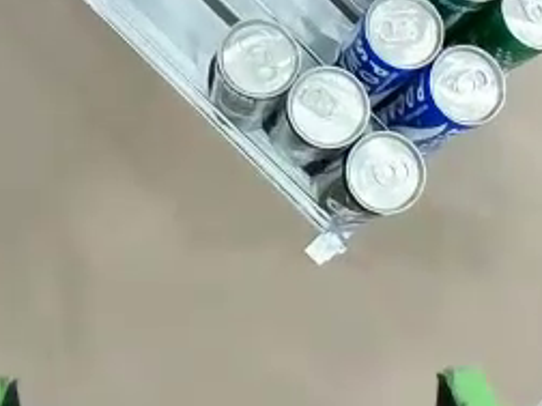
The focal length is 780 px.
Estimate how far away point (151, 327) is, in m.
0.57
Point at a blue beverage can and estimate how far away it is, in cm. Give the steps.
Location: (396, 39)
Edge pixels: (358, 78), (429, 3)
Span in the image = sqrt((429 - 358)**2 + (78 - 3)**2) = 103 px
True span ~ 6.7 cm
Distance = focal length * true span / span in the image = 780 * 6.7 / 103 = 50.7 cm
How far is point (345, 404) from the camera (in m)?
0.57
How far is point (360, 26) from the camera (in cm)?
47.5
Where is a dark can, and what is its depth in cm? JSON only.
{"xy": [525, 24], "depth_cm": 48.0}
